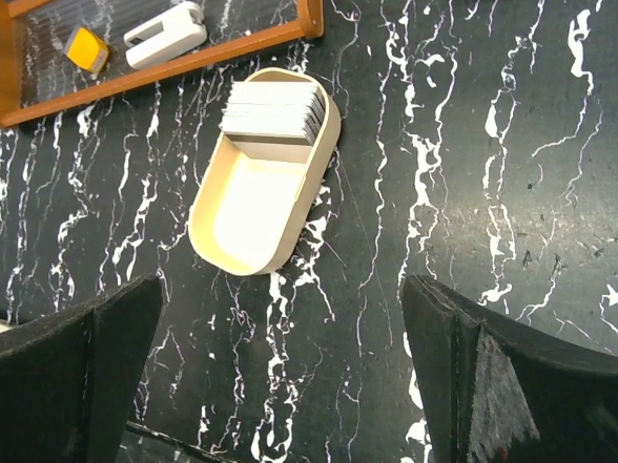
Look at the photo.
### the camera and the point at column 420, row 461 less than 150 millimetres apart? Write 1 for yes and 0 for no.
0

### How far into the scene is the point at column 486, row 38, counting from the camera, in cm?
34.8 centimetres

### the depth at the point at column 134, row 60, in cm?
47.2 centimetres

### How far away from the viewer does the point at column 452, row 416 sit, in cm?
10.4 centimetres

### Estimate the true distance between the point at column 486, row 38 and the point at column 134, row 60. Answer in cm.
37.4 centimetres

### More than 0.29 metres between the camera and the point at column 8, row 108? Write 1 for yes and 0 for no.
1

